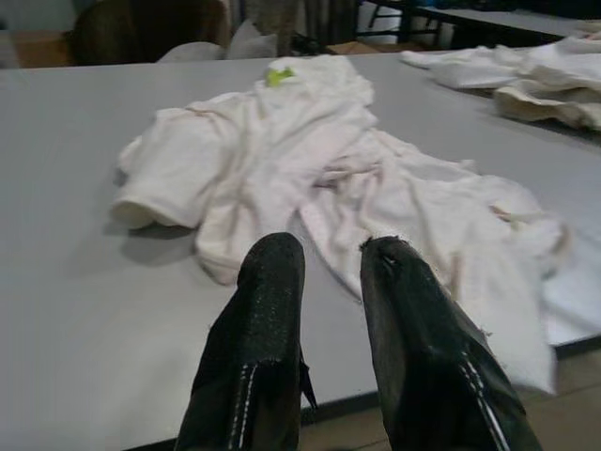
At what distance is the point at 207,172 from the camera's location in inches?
10.70

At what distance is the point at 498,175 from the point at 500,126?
0.467 ft

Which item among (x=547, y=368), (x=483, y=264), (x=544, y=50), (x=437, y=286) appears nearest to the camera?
(x=437, y=286)

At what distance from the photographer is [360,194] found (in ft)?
0.962

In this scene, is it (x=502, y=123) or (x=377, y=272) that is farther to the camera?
(x=502, y=123)

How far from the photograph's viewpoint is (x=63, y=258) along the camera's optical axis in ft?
0.788

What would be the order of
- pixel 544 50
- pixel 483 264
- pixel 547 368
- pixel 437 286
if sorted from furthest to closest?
pixel 544 50, pixel 483 264, pixel 547 368, pixel 437 286

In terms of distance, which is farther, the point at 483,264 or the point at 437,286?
the point at 483,264

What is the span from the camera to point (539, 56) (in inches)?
21.90

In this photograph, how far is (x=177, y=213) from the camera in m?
0.246

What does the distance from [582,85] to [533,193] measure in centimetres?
22.6

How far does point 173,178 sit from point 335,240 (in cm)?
11.7

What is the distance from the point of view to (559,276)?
255mm

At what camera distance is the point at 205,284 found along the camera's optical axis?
0.754ft

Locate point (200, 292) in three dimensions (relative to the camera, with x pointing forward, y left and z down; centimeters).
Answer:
(22.4, 6.0, 3.7)

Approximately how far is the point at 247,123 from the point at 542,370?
0.852ft

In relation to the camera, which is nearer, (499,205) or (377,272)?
(377,272)

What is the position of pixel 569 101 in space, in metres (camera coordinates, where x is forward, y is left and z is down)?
(0.477, -0.335, -0.162)

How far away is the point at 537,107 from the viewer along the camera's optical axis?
464 millimetres

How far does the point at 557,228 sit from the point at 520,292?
0.096 meters

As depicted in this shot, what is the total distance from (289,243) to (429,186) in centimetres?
24.6

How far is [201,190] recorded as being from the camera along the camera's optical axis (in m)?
0.262

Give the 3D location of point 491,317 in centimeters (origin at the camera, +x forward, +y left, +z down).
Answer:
(19.6, -9.7, 4.5)
